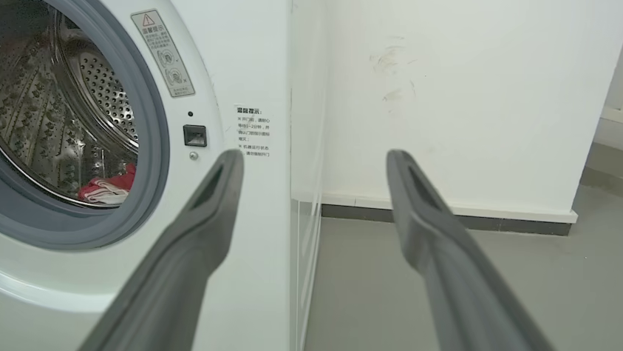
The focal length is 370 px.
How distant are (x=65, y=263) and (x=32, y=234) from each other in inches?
2.16

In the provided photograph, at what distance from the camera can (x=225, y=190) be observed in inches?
3.74

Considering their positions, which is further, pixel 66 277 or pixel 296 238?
pixel 66 277

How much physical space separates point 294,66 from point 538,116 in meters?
0.83

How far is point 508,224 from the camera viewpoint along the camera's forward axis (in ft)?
3.40

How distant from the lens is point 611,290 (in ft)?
2.80

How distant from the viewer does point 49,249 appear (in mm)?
467

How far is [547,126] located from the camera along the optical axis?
0.91 m

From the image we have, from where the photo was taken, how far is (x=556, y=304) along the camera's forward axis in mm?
819

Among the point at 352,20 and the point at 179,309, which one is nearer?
the point at 179,309

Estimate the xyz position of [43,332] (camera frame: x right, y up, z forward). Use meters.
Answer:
(-0.376, -0.219, 0.516)

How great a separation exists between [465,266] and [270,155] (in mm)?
279

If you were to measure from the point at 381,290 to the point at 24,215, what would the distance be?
691 mm

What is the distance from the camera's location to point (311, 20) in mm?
410

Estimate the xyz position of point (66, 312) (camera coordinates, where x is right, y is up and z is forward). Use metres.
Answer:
(-0.323, -0.181, 0.488)

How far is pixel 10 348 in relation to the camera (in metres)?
0.55

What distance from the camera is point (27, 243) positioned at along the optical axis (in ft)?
1.55

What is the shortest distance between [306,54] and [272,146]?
114mm

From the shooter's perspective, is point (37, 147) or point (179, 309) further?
point (37, 147)

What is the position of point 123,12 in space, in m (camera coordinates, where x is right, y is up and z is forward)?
(-0.172, 0.148, 0.315)

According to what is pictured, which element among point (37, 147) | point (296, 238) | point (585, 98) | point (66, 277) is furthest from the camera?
point (585, 98)

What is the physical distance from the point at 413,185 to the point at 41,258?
55.1 centimetres

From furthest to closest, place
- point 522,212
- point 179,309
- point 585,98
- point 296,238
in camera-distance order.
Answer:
point 522,212 → point 585,98 → point 296,238 → point 179,309
